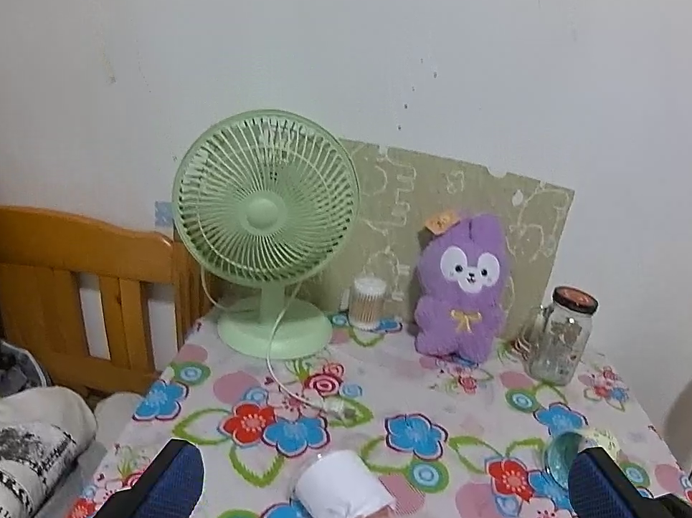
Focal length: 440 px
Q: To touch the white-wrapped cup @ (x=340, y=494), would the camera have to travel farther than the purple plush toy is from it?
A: no
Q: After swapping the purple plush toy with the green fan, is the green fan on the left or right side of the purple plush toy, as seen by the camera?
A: right
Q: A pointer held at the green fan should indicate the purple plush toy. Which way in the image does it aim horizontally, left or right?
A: right
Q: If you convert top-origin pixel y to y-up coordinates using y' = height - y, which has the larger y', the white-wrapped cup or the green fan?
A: the green fan
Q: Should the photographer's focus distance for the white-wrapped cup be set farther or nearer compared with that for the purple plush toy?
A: nearer
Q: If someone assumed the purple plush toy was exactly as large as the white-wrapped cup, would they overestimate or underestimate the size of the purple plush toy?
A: underestimate
